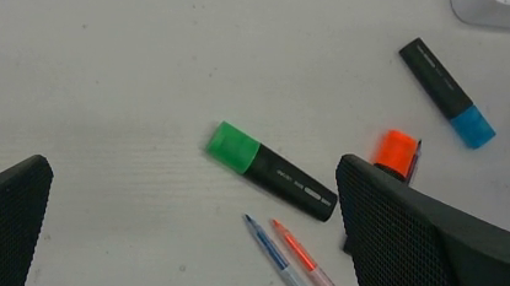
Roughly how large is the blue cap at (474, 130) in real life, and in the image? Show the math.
Real size ≈ 3.1 cm
Edges: (461, 113), (483, 142)
Apparent size = √((483 − 461)² + (142 − 113)²) = 36 px
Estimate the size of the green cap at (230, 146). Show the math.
Real size ≈ 3.2 cm
Edges: (213, 136), (252, 159)
Apparent size = √((252 − 213)² + (159 − 136)²) = 45 px
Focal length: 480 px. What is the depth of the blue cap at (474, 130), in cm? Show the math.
Depth = focal length × real size / apparent size = 480 × 3.1 / 36 = 41.3 cm
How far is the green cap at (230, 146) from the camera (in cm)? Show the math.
Depth = focal length × real size / apparent size = 480 × 3.2 / 45 = 34.1 cm
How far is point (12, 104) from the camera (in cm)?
33.1
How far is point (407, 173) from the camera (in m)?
0.375
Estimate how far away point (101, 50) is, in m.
0.356
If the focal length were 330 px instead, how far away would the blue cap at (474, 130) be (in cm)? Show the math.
Depth = focal length × real size / apparent size = 330 × 3.1 / 36 = 28.4 cm
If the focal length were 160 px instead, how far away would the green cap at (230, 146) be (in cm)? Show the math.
Depth = focal length × real size / apparent size = 160 × 3.2 / 45 = 11.4 cm
